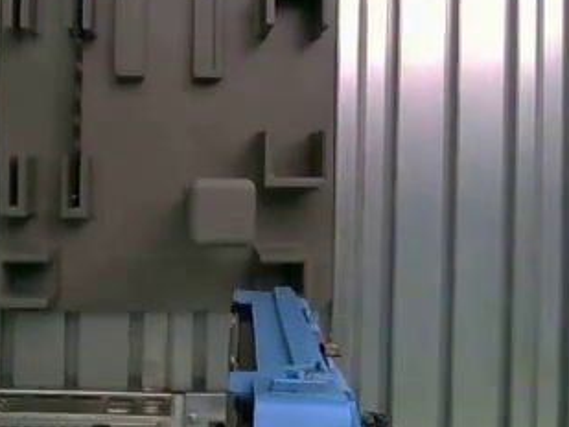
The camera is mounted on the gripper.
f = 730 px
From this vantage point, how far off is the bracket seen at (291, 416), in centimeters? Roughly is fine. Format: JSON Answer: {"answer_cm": 13}
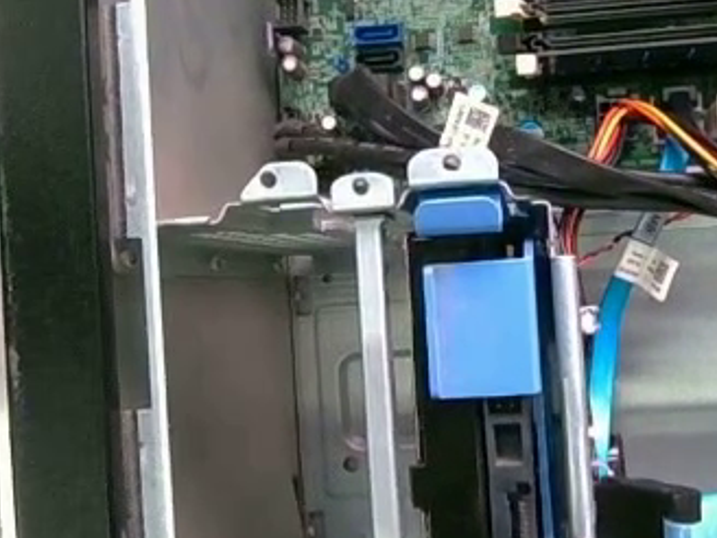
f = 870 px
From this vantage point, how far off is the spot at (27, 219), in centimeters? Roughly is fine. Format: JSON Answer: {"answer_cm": 17}
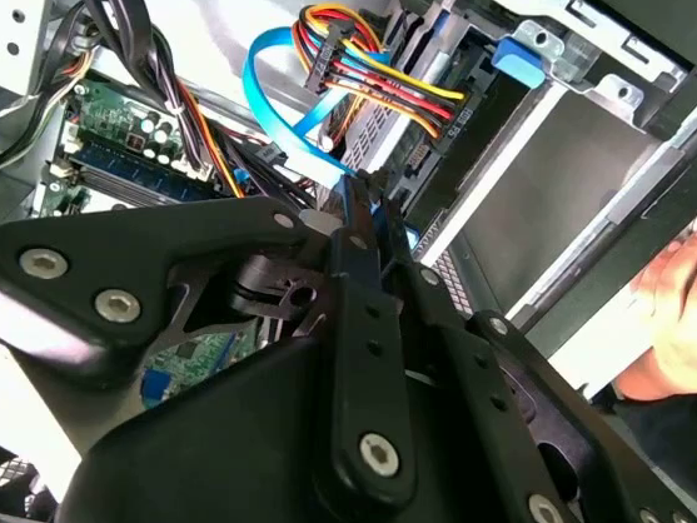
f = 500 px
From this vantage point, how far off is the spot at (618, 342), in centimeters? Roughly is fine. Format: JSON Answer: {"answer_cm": 46}
